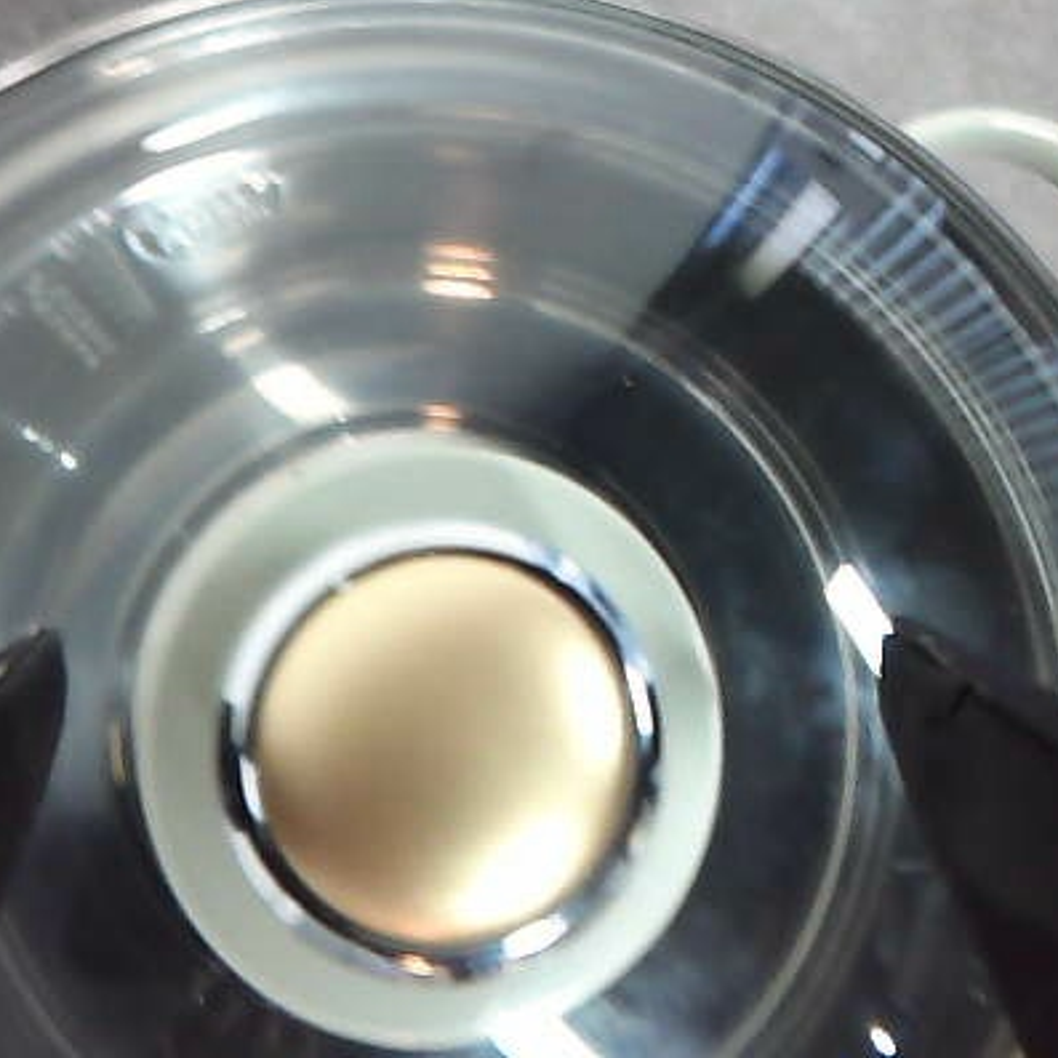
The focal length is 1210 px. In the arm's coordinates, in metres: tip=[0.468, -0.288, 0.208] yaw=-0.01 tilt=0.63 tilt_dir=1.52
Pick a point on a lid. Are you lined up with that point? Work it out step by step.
Lid: at (291, 299)
Going straight down, the gripper lands at: (475, 664)
Error right in the picture ~ -0.032 m
Error up in the picture ~ 0.071 m
Picture right, in the arm's axes = (cos(yaw), sin(yaw)) = (cos(-0.01), sin(-0.01)) = (1.000, -0.010)
Picture up, in the arm's axes = (-sin(yaw), cos(yaw)) = (0.010, 1.000)
Move = error right * picture right + error up * picture up = -0.032 * (1.000, -0.010) + 0.071 * (0.010, 1.000) = (-0.031, 0.071) m
Goal = tip + move = (0.468, -0.288) + (-0.031, 0.071) = (0.437, -0.217) m
Length of the move = sqrt((-0.031)**2 + 0.071**2) = 0.077 m
Lined up (within 0.02 m)? 0.077 >= 0.02, so no
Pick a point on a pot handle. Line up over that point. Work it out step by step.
Pot handle: at (1038, 145)
Going straight down, the gripper lands at: (475, 664)
Error right in the picture ~ 0.110 m
Error up in the picture ~ 0.102 m
Picture right, in the arm's axes = (cos(yaw), sin(yaw)) = (cos(-0.01), sin(-0.01)) = (1.000, -0.010)
Picture up, in the arm's axes = (-sin(yaw), cos(yaw)) = (0.010, 1.000)
Move = error right * picture right + error up * picture up = 0.110 * (1.000, -0.010) + 0.102 * (0.010, 1.000) = (0.111, 0.101) m
Goal = tip + move = (0.468, -0.288) + (0.111, 0.101) = (0.579, -0.187) m
Length of the move = sqrt(0.111**2 + 0.101**2) = 0.150 m
Lined up before the move (within 0.02 m)? 0.150 >= 0.02, so no
